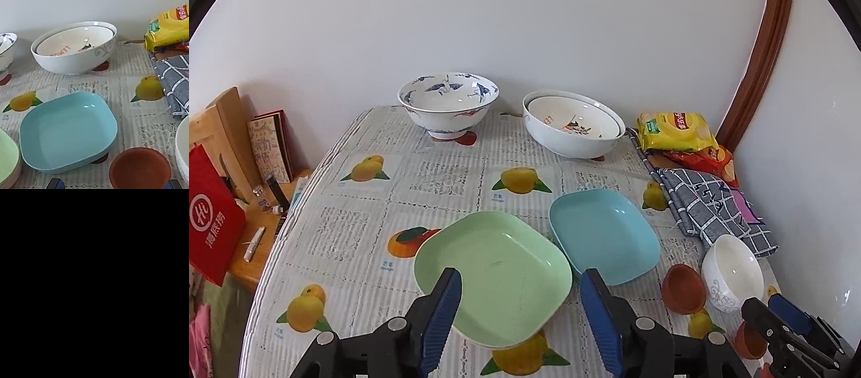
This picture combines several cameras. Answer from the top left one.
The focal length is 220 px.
The blue plate at [69, 130] — depth? -> 13.4 inches
What's the camera depth reading for point [42, 126]? -> 14.0 inches
In this photo, does point [104, 186] lie less than 20 inches from the point the shot was taken from? -> Yes
Based on this photo, what's the distance between point [45, 179] and the blue plate at [69, 130]? -> 3.5 inches
What distance is there between point [78, 22] and point [9, 78]? -> 8.8 inches
how far away is point [146, 122] from the camera in this shot -> 13.1 inches
